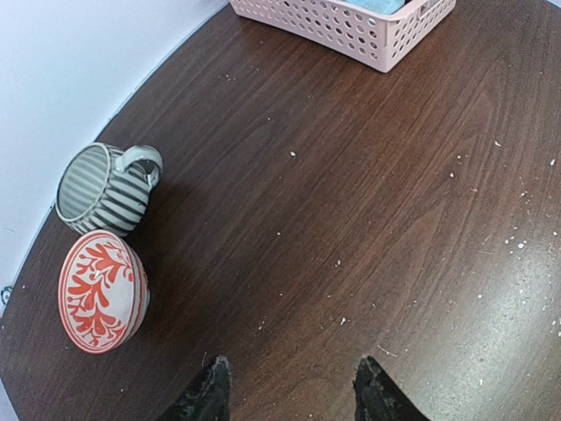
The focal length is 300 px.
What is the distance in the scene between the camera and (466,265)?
212 millimetres

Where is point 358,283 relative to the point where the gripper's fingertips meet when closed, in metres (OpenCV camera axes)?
(0.057, -0.001, 0.138)

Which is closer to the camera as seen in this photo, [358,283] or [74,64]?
[358,283]

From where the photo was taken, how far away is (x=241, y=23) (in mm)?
374

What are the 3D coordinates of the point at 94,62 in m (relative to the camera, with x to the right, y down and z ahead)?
(-0.283, -0.229, 0.325)

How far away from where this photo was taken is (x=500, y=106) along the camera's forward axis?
243mm

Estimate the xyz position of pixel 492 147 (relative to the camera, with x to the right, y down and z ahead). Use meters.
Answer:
(0.199, -0.070, 0.234)

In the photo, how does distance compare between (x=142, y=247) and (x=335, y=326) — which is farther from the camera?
(x=142, y=247)

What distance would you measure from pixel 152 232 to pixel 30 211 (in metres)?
0.284

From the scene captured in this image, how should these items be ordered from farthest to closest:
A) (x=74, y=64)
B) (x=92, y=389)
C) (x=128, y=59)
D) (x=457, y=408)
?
(x=128, y=59) → (x=74, y=64) → (x=92, y=389) → (x=457, y=408)

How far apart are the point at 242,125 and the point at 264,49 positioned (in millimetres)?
126

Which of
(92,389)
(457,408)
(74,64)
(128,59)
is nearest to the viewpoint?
(457,408)

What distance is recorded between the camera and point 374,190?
251 millimetres

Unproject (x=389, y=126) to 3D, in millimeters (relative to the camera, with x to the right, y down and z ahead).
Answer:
(99, -90, 266)

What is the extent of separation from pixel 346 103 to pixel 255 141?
10.2cm

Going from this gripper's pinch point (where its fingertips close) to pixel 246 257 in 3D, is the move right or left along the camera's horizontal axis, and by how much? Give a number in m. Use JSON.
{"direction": "left", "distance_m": 0.038}

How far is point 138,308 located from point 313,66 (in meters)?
0.309

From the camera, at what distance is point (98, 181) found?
0.275 m

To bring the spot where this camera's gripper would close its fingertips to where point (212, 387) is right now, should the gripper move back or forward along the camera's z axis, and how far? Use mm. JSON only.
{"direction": "back", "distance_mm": 21}

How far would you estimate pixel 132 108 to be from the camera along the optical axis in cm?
37.1

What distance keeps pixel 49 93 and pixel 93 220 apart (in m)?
0.241

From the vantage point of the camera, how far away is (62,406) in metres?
0.257

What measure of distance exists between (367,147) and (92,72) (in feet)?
1.307

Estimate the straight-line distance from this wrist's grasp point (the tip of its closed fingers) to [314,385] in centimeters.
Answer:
14.7

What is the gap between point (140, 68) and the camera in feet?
1.286

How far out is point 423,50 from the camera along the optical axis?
0.938ft

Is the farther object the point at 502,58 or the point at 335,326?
the point at 502,58
